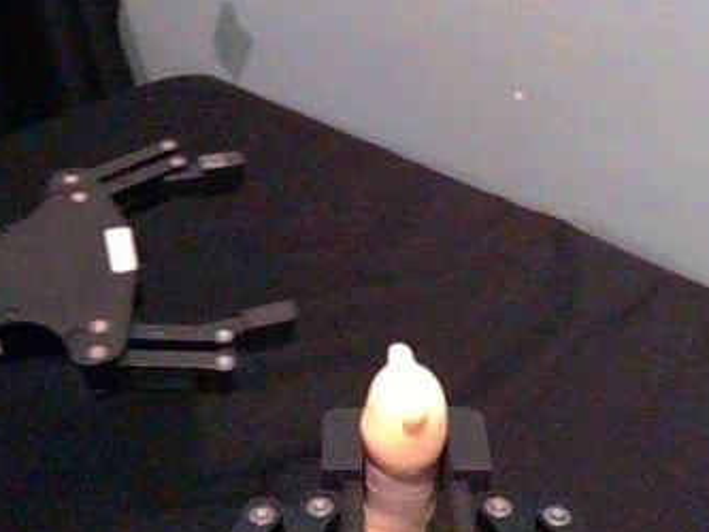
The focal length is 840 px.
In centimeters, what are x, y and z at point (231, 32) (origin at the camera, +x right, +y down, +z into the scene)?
(-11.1, -20.9, 73.6)

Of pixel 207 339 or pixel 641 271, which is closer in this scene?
pixel 207 339

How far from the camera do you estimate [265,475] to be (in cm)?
38.7

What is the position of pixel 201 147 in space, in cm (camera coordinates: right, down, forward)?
(-12.3, -9.5, 66.9)

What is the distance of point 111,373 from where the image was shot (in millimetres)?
285

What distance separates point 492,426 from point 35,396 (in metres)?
0.235

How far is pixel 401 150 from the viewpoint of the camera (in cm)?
62.1

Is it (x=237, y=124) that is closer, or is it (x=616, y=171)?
(x=616, y=171)

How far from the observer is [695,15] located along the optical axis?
1.287 ft

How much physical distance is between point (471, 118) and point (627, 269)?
147 millimetres

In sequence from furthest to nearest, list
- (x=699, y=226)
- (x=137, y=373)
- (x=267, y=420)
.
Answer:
(x=699, y=226) → (x=267, y=420) → (x=137, y=373)

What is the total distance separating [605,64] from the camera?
1.462 ft

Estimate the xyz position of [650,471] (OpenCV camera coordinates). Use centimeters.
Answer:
(12.4, 8.5, 36.1)

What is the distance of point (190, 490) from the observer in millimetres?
385

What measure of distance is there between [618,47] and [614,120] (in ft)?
0.142

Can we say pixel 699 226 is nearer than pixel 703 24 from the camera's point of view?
No

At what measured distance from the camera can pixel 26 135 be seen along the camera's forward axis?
73.8cm

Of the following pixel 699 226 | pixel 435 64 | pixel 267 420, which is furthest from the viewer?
pixel 435 64

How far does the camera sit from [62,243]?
30.5 cm

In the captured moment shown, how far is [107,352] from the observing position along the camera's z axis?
0.921ft

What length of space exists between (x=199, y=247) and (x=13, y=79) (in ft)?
1.487

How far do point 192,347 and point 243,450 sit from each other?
12.2cm

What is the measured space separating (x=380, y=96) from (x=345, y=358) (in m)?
0.243
